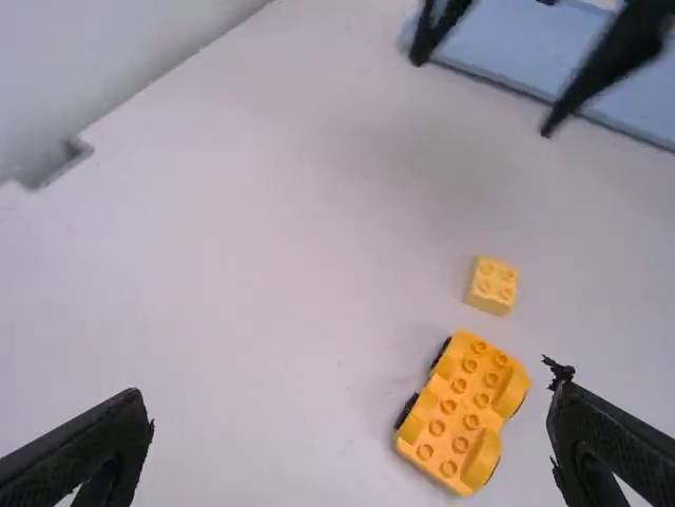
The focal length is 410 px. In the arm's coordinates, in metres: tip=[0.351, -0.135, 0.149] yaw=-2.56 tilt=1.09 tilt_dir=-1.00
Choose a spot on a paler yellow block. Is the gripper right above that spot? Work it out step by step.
Paler yellow block: pixel (493, 285)
Going straight down, the gripper lands at: (337, 499)
Error right in the picture: about 0.117 m
Error up in the picture: about 0.141 m
Picture right, in the arm's axes = (cos(yaw), sin(yaw)) = (cos(-2.56), sin(-2.56)) = (-0.836, -0.549)
Picture up, in the arm's axes = (-sin(yaw), cos(yaw)) = (0.549, -0.836)
Move = error right * picture right + error up * picture up = 0.117 * (-0.836, -0.549) + 0.141 * (0.549, -0.836) = (-0.020, -0.182) m
Target = tip + move = (0.351, -0.135) + (-0.020, -0.182) = (0.331, -0.317) m
Distance to move = sqrt((-0.020)^2 + (-0.182)^2) = 0.183 m
Lined up (within 0.02 m)? 0.183 >= 0.02, so no
